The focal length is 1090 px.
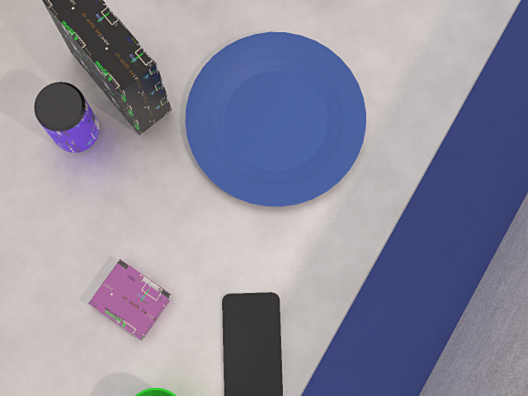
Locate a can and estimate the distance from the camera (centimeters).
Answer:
[67, 116], 138.4 centimeters

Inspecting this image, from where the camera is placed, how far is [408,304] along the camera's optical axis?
2123 mm

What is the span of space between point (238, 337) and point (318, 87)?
361 mm

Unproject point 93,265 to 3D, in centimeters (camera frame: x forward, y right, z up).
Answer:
(146.9, -23.0, -9.1)

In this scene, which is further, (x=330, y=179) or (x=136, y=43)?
(x=330, y=179)

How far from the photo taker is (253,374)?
1.431m

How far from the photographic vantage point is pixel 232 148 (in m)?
1.495

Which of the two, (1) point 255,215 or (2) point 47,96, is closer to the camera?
(2) point 47,96

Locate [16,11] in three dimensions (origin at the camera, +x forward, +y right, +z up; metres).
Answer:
(1.541, -0.351, 0.264)

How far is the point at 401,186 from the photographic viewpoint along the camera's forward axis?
148.8 centimetres

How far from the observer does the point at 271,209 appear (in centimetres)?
148.2

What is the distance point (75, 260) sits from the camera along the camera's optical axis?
4.825 feet

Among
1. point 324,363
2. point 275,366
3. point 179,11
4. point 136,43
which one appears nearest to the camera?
point 136,43

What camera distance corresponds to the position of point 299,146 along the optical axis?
1.495 m

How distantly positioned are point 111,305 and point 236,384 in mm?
194

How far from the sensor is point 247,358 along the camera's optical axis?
1.435 meters

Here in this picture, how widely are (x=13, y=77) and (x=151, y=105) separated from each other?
228 mm

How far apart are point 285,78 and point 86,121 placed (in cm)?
28.9
